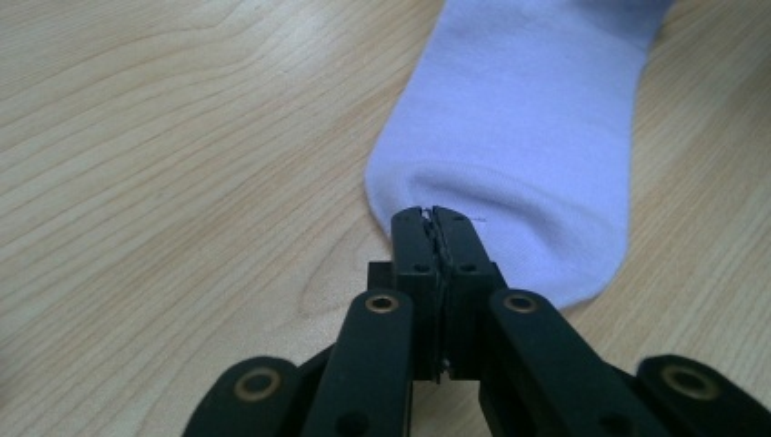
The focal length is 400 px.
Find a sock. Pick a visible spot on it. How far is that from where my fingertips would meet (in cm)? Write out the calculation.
Where the fingertips would meet: at (419, 244), depth ~ 11.4 cm
Sock: at (504, 141), depth ~ 12.1 cm
Ahead = object depth - fingertip depth = 12.1 - 11.4 = 0.7 cm
Right of the fingertips ~ 2.7 cm
Down from the fingertips ~ -3.1 cm
Straight-line distance = sqrt(ahead**2 + right**2 + down**2) = sqrt(0.7**2 + 2.7**2 + (-3.1)**2) = 4.2 cm
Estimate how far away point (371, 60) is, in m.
0.154
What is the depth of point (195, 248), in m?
0.114
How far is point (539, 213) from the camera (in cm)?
10.1
